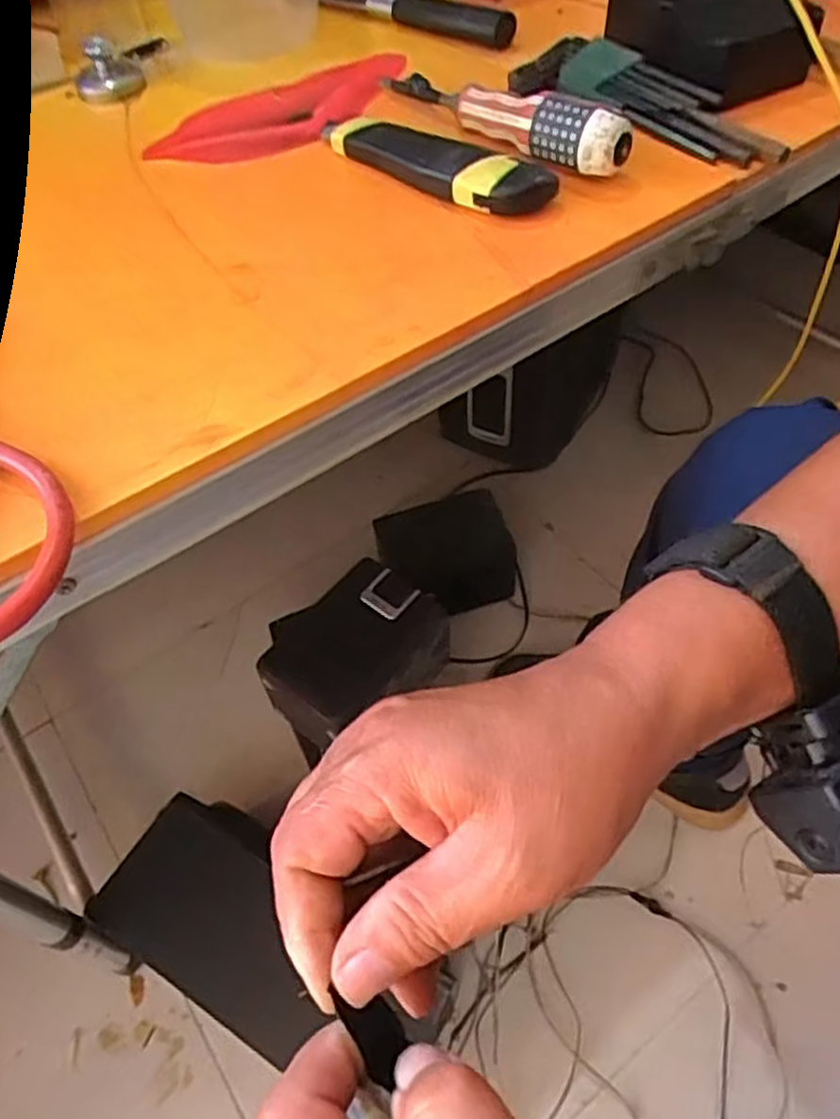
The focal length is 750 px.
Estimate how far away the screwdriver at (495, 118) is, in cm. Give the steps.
Opposite edges: (388, 79), (625, 164)
Real span across the line of sight ≈ 14.6 cm
Apparent span = sqrt((625 - 388)^2 + (164 - 79)^2) = 252 px
Distance from the camera = focal length * real span / apparent span = 750 * 14.6 / 252 = 43.5 cm
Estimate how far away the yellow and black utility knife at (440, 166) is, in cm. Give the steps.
Opposite edges: (324, 129), (552, 200)
Real span across the line of sight ≈ 13.4 cm
Apparent span = sqrt((552 - 324)^2 + (200 - 129)^2) = 239 px
Distance from the camera = focal length * real span / apparent span = 750 * 13.4 / 239 = 42.1 cm
